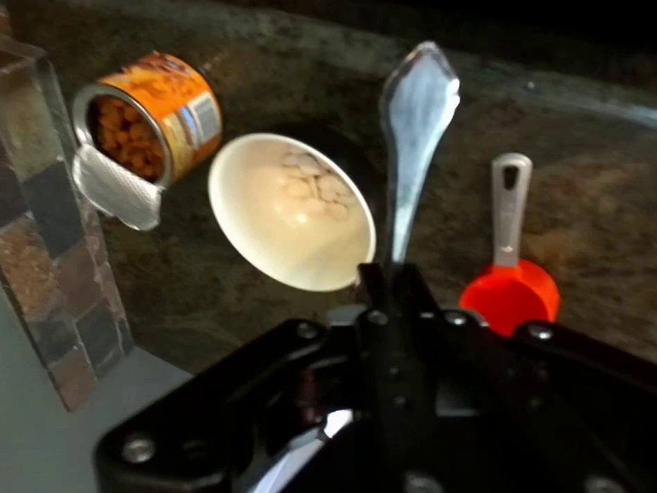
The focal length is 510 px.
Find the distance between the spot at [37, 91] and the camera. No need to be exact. 41 centimetres
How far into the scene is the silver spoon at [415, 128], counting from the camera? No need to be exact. 14 centimetres
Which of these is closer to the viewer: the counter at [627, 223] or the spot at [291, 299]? the counter at [627, 223]
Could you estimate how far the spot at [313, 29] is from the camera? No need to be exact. 31 centimetres
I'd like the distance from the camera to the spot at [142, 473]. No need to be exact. 8 centimetres
